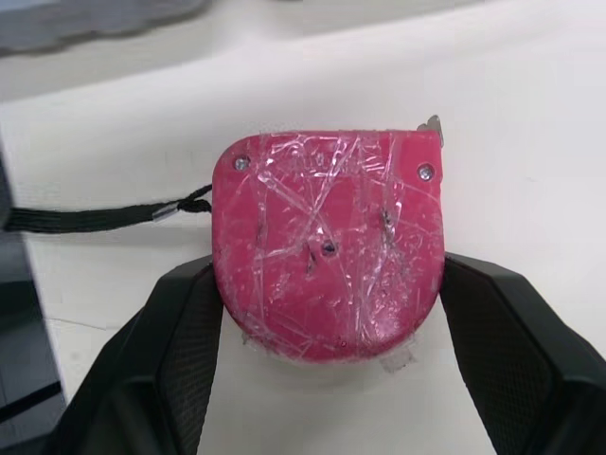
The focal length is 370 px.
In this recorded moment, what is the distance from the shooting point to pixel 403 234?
87mm

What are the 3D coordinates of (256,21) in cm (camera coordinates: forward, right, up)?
(12.0, -1.5, 6.9)

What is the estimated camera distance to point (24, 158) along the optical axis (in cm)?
10.8

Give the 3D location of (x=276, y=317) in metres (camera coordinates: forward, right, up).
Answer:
(0.082, -0.006, -0.019)

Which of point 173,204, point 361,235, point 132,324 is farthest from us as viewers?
point 173,204

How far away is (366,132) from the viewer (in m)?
0.091

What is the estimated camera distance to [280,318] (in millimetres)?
82

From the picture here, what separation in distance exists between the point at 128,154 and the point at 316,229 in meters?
0.065

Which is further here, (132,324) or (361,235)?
(361,235)

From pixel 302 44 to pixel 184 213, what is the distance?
0.068 meters

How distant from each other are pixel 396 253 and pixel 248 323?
0.037 metres

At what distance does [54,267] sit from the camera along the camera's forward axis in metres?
0.105

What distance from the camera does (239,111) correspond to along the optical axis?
116 millimetres

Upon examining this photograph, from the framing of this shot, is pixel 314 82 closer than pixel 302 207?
No

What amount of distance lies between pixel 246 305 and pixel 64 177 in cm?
7.1

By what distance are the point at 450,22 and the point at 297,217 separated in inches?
3.87

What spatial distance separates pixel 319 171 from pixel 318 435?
65 mm

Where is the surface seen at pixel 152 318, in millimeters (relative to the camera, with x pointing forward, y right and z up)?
(66, -27, -16)

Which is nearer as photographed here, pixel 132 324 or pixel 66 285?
pixel 132 324

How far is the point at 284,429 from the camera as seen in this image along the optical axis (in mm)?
90

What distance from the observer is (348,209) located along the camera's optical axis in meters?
0.087

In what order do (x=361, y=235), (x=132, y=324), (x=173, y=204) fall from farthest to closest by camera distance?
(x=173, y=204)
(x=361, y=235)
(x=132, y=324)

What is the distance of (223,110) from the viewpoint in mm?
115
